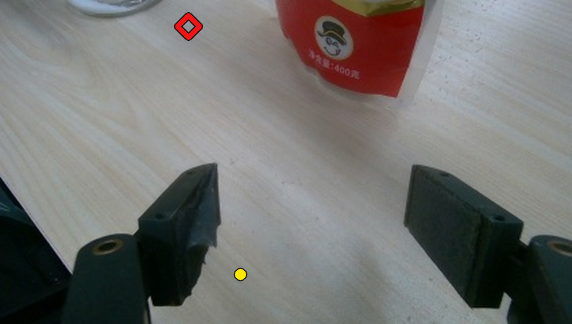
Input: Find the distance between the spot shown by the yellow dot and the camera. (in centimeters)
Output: approx. 12.4 cm
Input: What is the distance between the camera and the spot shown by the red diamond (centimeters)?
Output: approx. 21.2 cm
